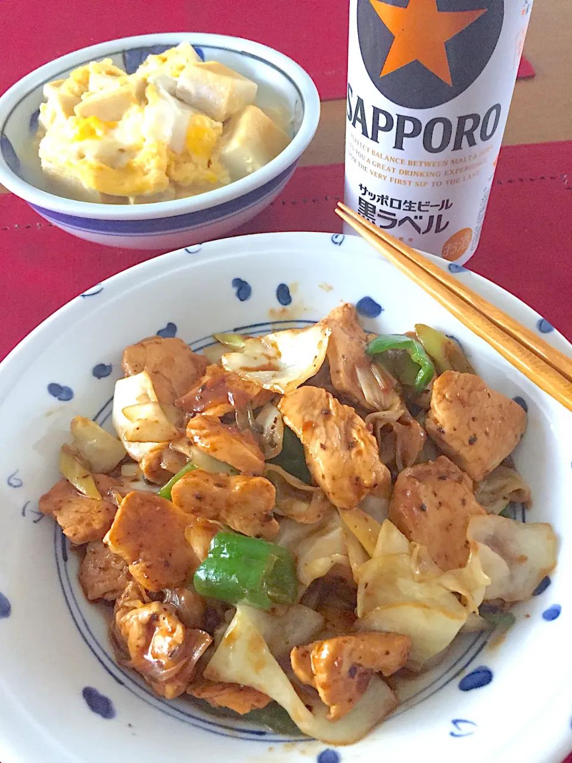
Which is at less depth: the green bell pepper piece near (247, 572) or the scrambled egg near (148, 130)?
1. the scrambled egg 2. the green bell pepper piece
2

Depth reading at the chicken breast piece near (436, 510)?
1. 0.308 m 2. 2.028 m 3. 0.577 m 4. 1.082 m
1

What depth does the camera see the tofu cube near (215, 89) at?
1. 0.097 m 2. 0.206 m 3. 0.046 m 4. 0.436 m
4

